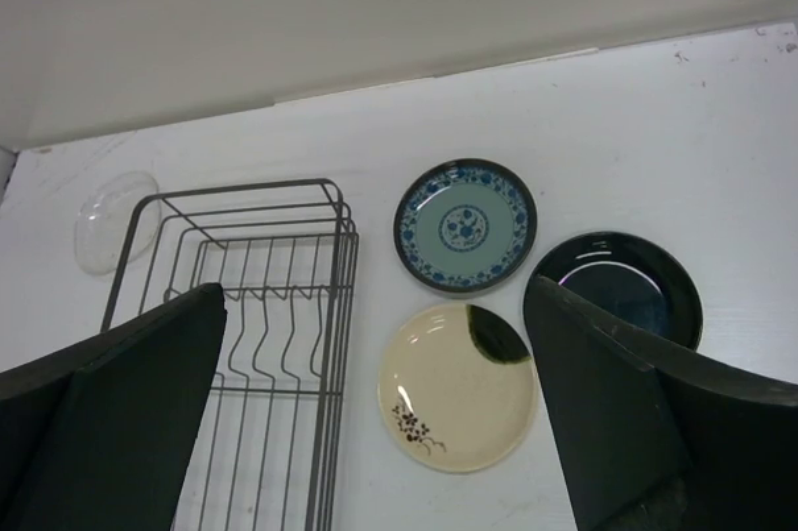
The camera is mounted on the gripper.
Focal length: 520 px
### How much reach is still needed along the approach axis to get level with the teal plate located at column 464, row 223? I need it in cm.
27.9 centimetres or so.

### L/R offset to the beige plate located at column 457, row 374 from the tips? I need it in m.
0.068 metres to the right, roughly.

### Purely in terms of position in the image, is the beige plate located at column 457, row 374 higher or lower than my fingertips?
In the image, the beige plate located at column 457, row 374 appears lower than the fingertips.

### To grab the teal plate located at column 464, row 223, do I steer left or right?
Pretty sure it's right.

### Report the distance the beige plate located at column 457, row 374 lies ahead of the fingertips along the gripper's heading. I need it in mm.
I'd say 130 millimetres.

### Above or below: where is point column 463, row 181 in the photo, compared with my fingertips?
Point column 463, row 181 appears above the fingertips in the photo.

